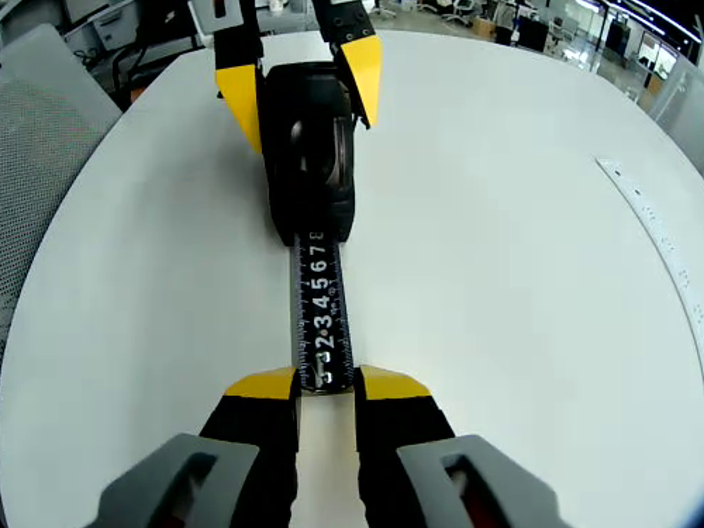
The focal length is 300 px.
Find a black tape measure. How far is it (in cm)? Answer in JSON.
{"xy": [321, 311], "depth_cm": 13.1}
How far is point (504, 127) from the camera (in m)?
0.25
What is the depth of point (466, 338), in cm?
12.9
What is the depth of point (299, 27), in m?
0.87
